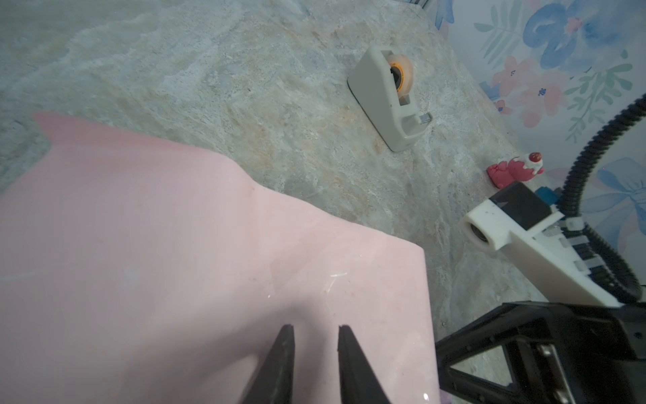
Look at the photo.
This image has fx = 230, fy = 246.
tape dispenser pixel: x=388, y=101
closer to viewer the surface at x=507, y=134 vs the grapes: grapes not found
